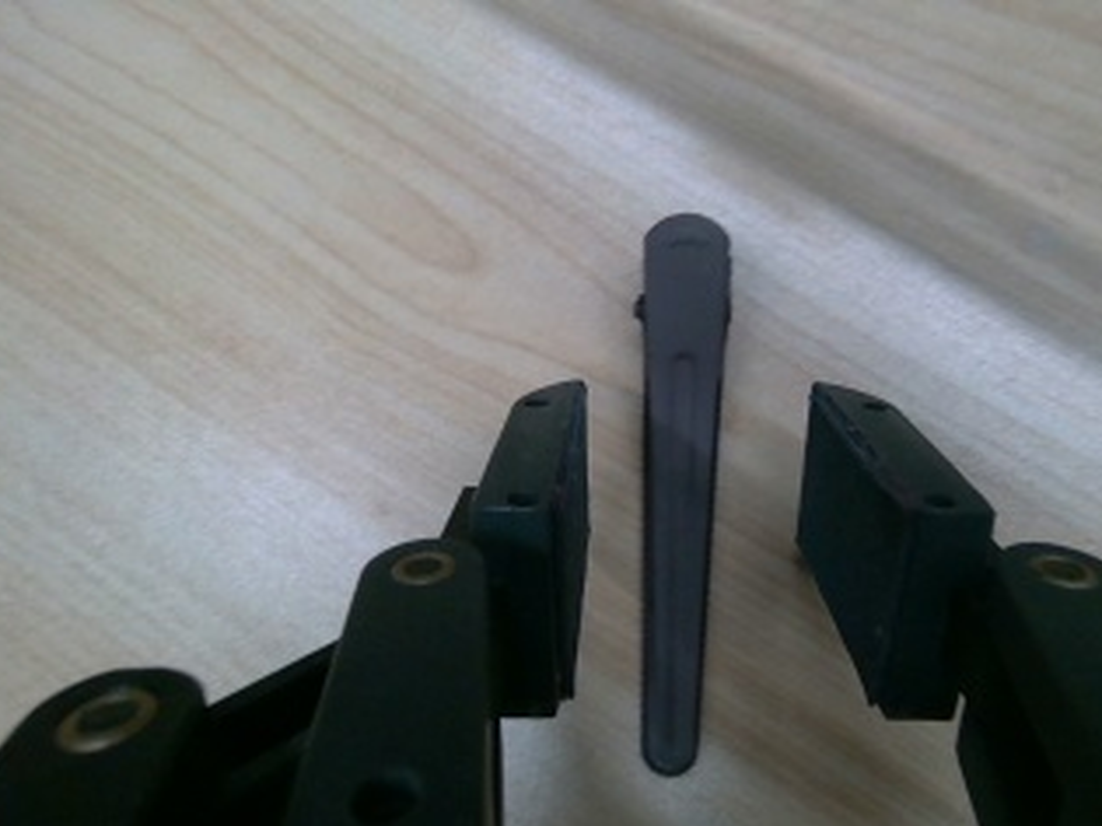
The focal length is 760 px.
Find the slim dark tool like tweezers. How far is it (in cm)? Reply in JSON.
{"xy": [683, 264], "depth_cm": 9.3}
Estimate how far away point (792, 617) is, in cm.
11.0
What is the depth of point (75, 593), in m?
0.118
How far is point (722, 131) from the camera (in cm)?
12.1
